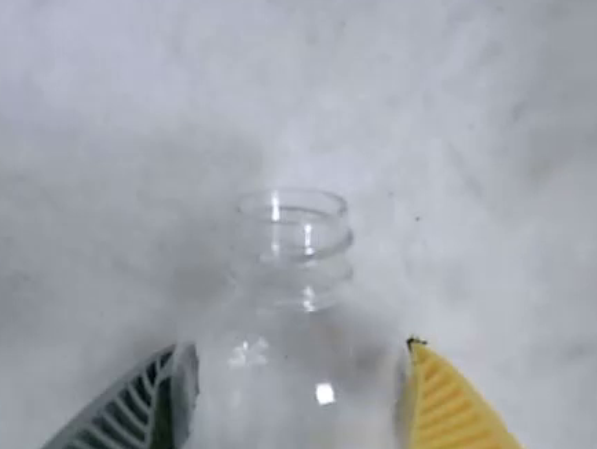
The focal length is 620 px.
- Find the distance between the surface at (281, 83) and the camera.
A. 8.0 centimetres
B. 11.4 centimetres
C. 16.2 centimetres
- B. 11.4 centimetres
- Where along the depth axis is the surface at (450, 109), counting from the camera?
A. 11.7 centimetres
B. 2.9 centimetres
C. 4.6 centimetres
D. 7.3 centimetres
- A. 11.7 centimetres
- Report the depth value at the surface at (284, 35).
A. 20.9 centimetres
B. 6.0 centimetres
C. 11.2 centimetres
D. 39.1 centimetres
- C. 11.2 centimetres
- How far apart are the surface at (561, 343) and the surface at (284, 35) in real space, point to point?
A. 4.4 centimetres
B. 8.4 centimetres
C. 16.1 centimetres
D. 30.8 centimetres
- B. 8.4 centimetres
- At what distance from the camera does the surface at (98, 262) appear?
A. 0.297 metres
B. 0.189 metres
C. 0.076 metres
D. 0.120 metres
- D. 0.120 metres
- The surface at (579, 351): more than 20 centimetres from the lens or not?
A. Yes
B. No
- B. No
